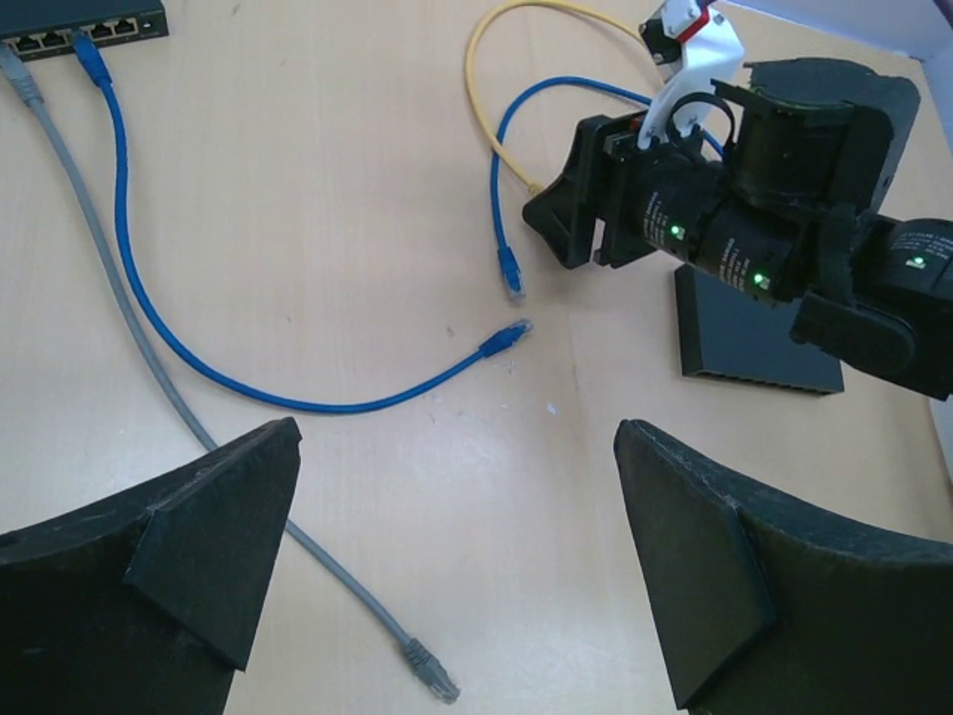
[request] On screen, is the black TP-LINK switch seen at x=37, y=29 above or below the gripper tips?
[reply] In the 2D image, the black TP-LINK switch seen at x=37, y=29 is above the gripper tips.
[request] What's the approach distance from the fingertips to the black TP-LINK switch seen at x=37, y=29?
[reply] The black TP-LINK switch seen at x=37, y=29 is 31 cm ahead.
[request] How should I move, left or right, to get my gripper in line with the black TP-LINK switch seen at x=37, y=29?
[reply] My answer: left.
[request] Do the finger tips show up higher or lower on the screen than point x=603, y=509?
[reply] The finger tips are higher in the camera image.
